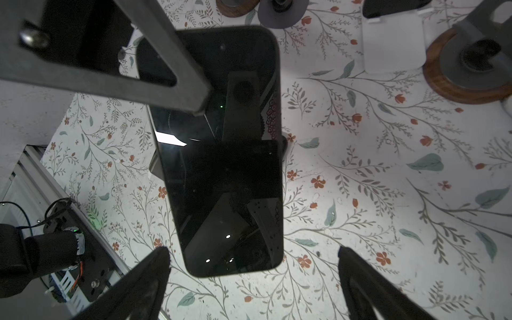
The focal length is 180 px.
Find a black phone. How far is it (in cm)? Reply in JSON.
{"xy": [219, 150], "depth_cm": 10.0}
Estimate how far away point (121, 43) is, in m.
0.10
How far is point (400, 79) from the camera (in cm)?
22.8
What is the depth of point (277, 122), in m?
0.09
